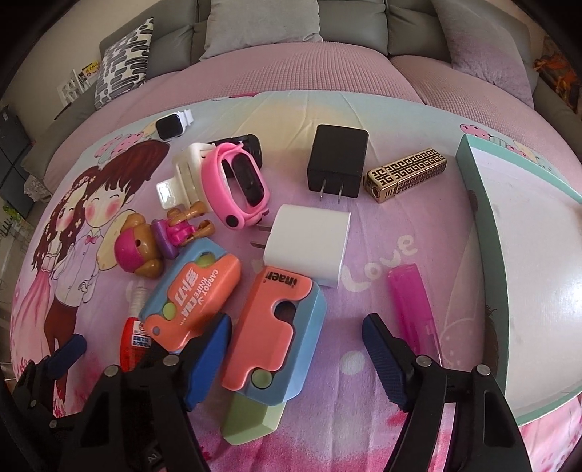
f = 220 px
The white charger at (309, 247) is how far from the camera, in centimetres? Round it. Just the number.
12
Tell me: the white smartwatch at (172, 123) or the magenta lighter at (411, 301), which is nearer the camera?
magenta lighter
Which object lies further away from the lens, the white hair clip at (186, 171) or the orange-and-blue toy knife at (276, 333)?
white hair clip
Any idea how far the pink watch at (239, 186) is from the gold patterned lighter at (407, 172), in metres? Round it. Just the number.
0.13
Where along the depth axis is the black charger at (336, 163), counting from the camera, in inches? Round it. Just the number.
6
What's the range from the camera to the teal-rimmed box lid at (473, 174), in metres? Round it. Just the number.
0.13
